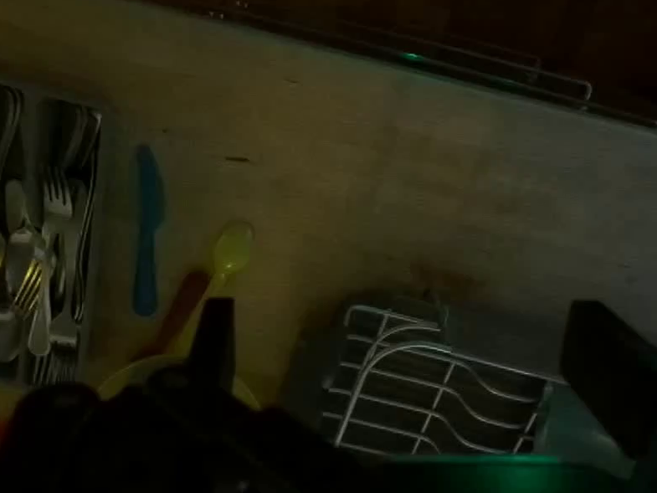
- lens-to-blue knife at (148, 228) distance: 55.9 centimeters
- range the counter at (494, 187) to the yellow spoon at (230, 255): 24.2 centimeters
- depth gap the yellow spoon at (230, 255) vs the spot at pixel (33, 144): 8.7 centimeters
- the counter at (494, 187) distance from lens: 54.2 centimeters
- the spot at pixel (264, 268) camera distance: 57.7 centimeters
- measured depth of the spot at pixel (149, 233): 56.2 centimeters
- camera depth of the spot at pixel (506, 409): 58.0 centimeters
